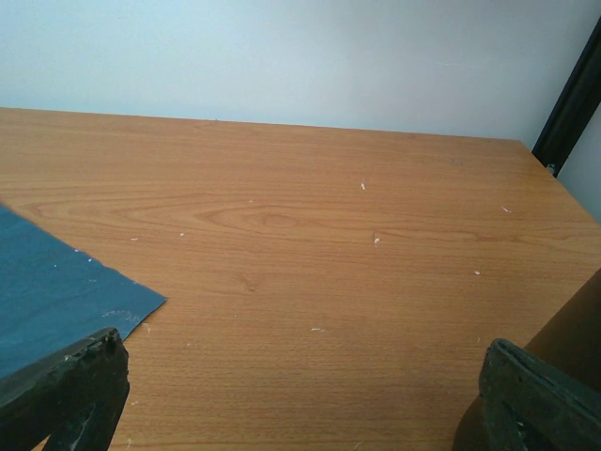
Question: What's the distance to point (x=233, y=152) from the camera position, in cm? Round it.
Answer: 39

Question: What is the depth separation between point (x=503, y=225) and point (x=529, y=85), the farther of the two, in cm? Round it.
Answer: 11

Question: Could you tell me how far apart point (x=503, y=225) and point (x=376, y=77) really are, in cm? Round it.
Answer: 22

Question: I'd like to know which is nearer the camera: point (x=110, y=284) or point (x=253, y=70).
Answer: point (x=110, y=284)

